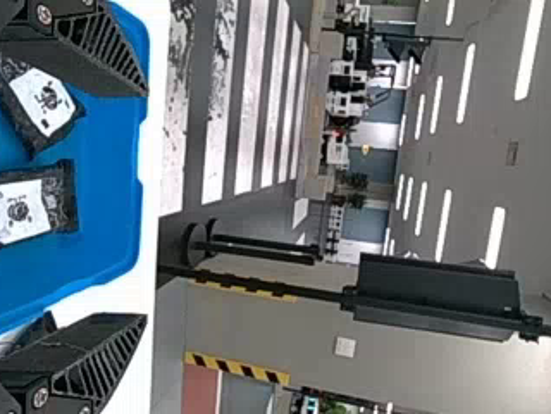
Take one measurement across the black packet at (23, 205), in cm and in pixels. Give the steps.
Actual size ≈ 6.8 cm
Endpoints: (18, 171), (29, 239)
Size in the image = √((29 − 18)² + (239 − 171)²) = 69 px
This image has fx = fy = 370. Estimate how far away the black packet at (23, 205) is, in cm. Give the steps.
Distance = focal length × actual size / size in the image = 370 × 6.8 / 69 = 36.5 cm
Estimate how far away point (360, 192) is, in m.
10.34
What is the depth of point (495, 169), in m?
4.44
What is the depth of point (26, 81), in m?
0.34
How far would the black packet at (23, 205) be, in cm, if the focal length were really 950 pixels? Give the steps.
Distance = focal length × actual size / size in the image = 950 × 6.8 / 69 = 93.6 cm
